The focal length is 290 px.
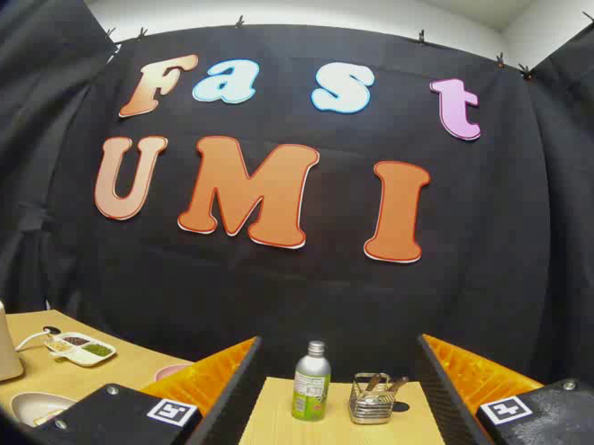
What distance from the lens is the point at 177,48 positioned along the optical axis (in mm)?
1036

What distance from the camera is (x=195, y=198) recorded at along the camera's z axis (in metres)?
0.851

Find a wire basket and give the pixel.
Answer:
(374, 399)

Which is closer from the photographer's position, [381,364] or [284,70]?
[381,364]

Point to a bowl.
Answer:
(39, 407)

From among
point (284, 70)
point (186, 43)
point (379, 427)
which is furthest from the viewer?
point (186, 43)

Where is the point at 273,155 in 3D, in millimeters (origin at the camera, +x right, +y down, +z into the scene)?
(-73, -220, 835)

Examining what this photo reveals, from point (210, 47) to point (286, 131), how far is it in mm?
656

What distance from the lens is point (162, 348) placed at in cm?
79.9

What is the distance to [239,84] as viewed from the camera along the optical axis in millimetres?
924

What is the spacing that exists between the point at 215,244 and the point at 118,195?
45.9 centimetres

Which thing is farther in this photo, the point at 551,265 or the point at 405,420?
the point at 551,265

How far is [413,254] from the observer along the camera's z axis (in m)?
0.747

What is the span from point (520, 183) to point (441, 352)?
2.872 feet

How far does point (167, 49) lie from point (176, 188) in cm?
83.7

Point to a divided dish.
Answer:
[81, 348]

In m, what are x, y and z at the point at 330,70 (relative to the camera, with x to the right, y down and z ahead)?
(0.097, -0.609, 0.901)

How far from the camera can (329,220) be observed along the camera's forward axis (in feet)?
2.586

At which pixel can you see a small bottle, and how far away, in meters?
(312, 381), 0.428 meters

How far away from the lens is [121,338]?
84.5cm

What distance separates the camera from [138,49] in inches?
43.01
